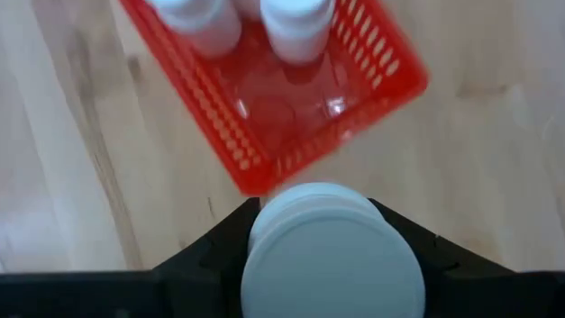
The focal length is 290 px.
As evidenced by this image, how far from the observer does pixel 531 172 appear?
20.2 cm

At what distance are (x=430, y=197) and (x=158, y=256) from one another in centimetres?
20.6

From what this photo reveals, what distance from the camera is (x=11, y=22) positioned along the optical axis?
0.221 m

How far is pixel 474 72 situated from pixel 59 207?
0.323 meters

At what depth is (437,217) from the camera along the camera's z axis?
0.679 feet

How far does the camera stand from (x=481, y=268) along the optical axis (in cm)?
5.8

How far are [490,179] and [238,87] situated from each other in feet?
0.626

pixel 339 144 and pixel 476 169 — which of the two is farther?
pixel 476 169

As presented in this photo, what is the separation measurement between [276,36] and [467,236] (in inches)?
7.46

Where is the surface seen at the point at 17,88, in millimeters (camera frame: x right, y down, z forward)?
(-202, -54, 223)

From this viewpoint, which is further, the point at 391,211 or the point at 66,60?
the point at 66,60

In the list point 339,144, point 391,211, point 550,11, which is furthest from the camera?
point 550,11

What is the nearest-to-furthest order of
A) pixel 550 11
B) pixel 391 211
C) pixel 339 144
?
pixel 391 211 < pixel 339 144 < pixel 550 11

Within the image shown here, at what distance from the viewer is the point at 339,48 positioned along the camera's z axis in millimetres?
202

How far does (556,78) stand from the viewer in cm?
19.9

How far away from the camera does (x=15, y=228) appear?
228mm

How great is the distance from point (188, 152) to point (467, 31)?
8.51 inches

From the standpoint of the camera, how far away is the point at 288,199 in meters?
0.072

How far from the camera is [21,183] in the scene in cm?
22.5

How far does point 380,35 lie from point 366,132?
7.0cm

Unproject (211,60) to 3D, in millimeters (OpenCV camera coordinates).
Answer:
(-50, -69, 206)

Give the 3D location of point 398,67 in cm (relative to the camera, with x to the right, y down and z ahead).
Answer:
(6.3, -5.0, 15.8)

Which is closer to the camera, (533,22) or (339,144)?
(339,144)
